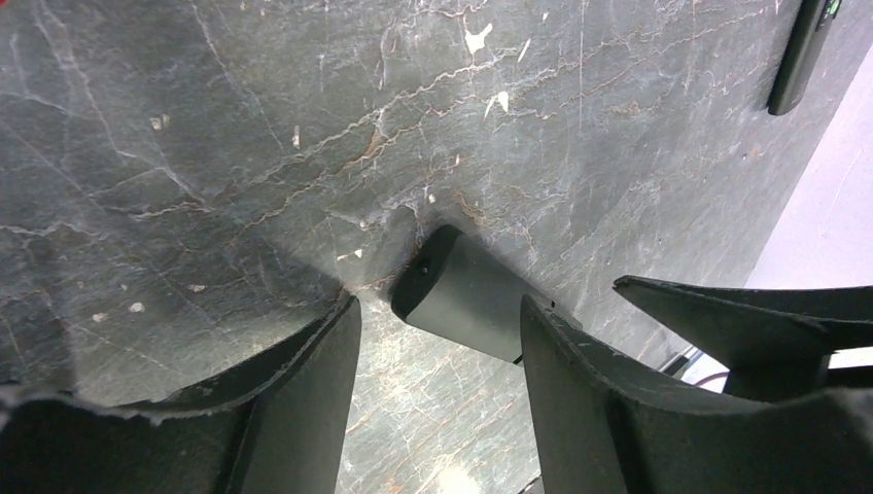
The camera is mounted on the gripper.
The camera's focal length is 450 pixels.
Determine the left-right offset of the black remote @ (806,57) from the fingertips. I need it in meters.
0.260 meters to the right
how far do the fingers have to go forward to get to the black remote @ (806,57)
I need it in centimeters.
22.0 centimeters
